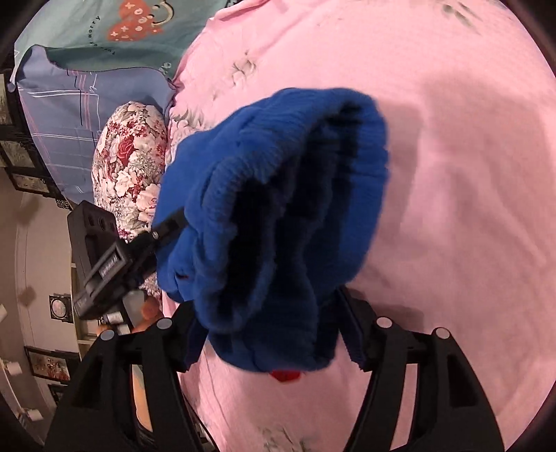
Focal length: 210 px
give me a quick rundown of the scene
A black gripper is at a bunched-up dark blue cloth lying on pink bedding. Pillows or cushions, including a red and white floral one, are at the upper left. Framed pictures hang on a wall along the left edge.
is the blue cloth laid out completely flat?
No, it's bunched up.
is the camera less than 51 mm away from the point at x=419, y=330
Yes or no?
No
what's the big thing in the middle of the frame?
It's a dark blue piece of fabric, bunched up and folded over, possibly a towel or a garment.
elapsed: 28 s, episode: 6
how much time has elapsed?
28 s
